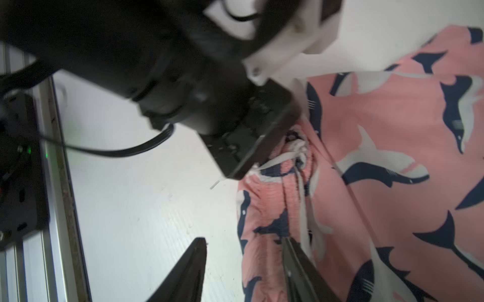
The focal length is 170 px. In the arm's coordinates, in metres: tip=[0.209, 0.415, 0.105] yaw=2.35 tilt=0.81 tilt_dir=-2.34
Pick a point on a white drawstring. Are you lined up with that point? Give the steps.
White drawstring: pixel (301, 199)
Where the gripper would land, going straight down: (244, 235)
Error right in the image ≈ 0.053 m
Error up in the image ≈ 0.029 m
Image right, in the arm's axes = (cos(yaw), sin(yaw)) = (cos(2.35), sin(2.35)) = (-0.703, 0.711)
Image up, in the arm's axes = (-sin(yaw), cos(yaw)) = (-0.711, -0.703)
Move = error right × image right + error up × image up = 0.053 × (-0.703, 0.711) + 0.029 × (-0.711, -0.703) = (-0.058, 0.017) m
Target = tip + move = (0.209, 0.415) + (-0.058, 0.017) = (0.151, 0.432) m
Distance to move = √((-0.058)² + 0.017²) = 0.060 m
Lined up (within 0.02 m)? 0.060 ≥ 0.02, so no
